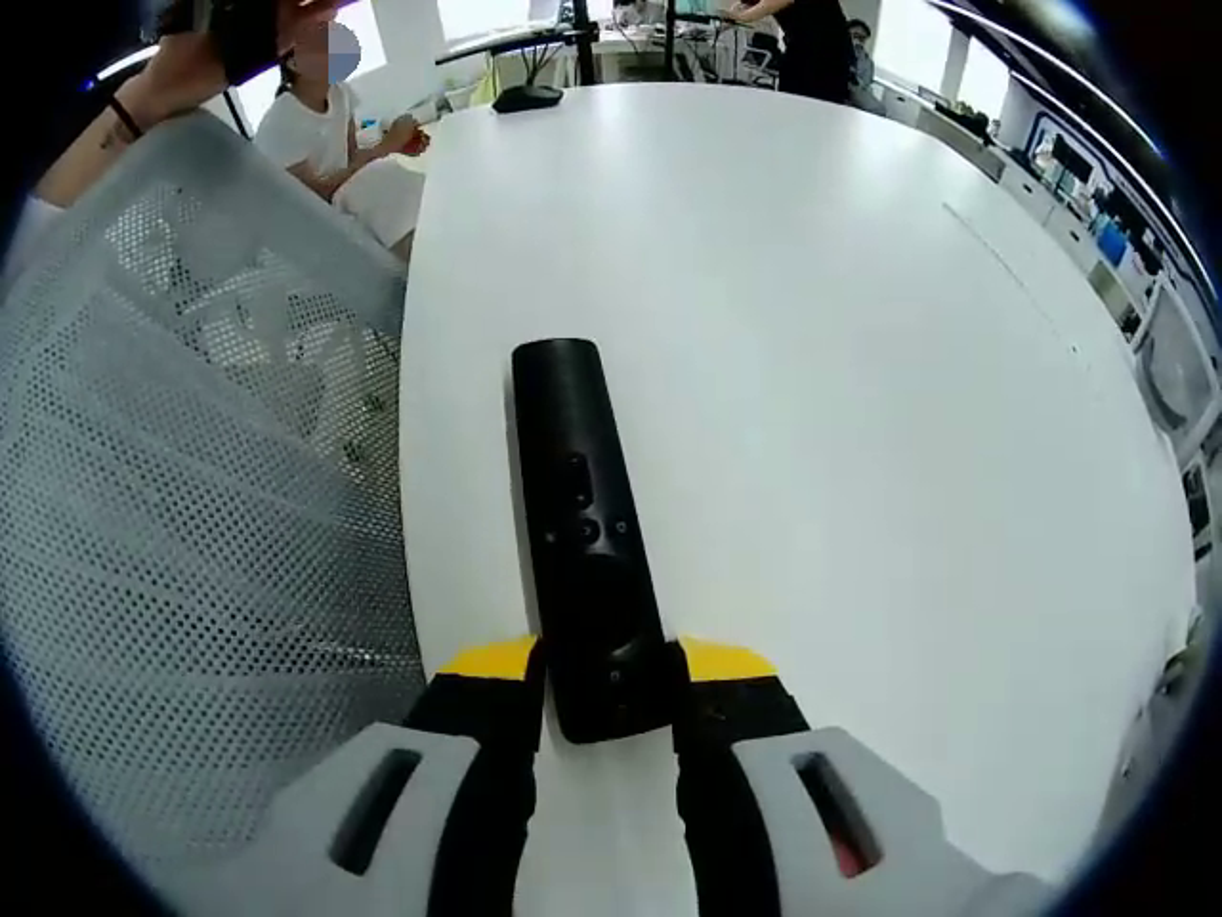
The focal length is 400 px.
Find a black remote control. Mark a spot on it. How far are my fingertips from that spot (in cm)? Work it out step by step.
Where the fingertips would meet: at (641, 620), depth ≈ 12.8 cm
Black remote control: at (604, 644), depth ≈ 10.9 cm
Forward = object depth − fingertip depth = 10.9 − 12.8 = -1.9 cm
Right of the fingertips ≈ -1.2 cm
Down from the fingertips ≈ 0.0 cm
Total distance = √(forward² + right² + down²) = √((-1.9)² + (-1.2)² + 0.0²) = 2.2 cm
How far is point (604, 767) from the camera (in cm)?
10.5
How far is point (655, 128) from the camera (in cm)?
32.2
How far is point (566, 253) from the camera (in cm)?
21.3
